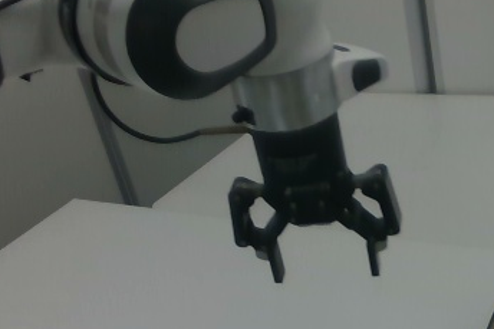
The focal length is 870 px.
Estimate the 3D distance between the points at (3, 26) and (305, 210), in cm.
28.0
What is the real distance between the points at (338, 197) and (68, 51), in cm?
24.6
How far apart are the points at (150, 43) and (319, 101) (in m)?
0.153
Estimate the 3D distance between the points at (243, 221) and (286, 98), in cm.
14.7
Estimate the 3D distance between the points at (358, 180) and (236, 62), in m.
0.180
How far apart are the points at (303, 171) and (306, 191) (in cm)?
4.2
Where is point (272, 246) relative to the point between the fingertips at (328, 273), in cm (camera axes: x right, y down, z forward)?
-5.0, -2.5, -2.7
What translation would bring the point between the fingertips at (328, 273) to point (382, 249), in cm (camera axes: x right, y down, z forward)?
5.0, -2.2, -3.1
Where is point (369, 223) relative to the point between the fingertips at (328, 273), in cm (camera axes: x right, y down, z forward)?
3.9, -4.5, -2.9
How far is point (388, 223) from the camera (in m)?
0.763
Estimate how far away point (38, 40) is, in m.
0.638
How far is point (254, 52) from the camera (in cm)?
61.3
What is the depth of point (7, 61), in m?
0.625
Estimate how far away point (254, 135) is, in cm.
71.6
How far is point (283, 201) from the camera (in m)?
0.762
